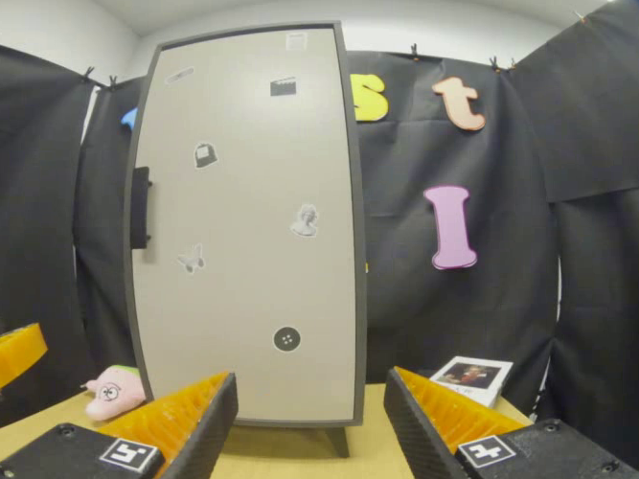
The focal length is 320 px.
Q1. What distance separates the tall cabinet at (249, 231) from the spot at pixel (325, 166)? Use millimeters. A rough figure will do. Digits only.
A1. 162

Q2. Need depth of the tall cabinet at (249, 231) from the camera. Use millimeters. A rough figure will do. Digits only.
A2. 458

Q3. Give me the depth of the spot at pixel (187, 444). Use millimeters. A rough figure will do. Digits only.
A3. 71

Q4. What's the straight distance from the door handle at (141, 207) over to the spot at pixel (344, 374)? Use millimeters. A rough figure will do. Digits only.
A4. 450

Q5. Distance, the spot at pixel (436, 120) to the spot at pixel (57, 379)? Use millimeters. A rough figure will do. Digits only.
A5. 1699

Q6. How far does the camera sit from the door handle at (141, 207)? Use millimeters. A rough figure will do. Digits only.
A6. 446

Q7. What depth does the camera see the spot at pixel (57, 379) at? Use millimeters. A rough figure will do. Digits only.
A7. 704

